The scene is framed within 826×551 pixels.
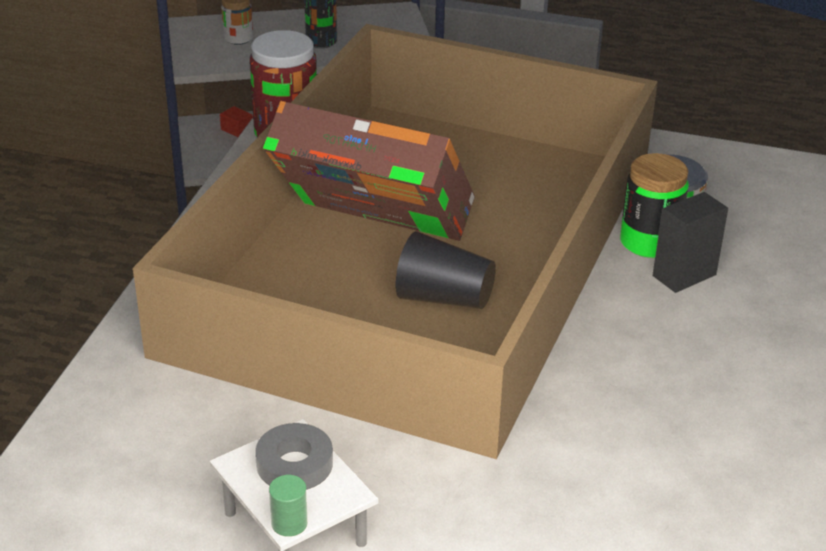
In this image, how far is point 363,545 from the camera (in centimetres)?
128.8

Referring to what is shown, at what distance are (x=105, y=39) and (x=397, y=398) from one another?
2.090 meters

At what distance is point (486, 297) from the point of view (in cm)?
155.2

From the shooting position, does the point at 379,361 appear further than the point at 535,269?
No

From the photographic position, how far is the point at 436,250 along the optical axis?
1.535 meters

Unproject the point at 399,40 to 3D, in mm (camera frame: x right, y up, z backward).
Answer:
(-18, 313, -1855)

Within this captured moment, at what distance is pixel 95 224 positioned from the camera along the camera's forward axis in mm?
3263

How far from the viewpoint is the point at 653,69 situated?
391.0 centimetres

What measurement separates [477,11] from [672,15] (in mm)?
1221

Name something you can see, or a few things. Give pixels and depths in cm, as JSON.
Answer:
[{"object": "cup", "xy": [443, 274], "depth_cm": 152.4}, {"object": "box", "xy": [371, 170], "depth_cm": 154.3}]

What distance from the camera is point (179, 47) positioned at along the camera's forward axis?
2896 mm

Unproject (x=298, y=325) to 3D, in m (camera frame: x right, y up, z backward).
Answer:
(-0.114, -0.049, -1.383)

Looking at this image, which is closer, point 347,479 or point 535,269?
point 347,479

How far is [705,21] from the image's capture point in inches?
163.41

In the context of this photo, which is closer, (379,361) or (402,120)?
(379,361)

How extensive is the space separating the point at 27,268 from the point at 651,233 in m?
1.878

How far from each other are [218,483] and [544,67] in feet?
2.420

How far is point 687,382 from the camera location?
1480 mm
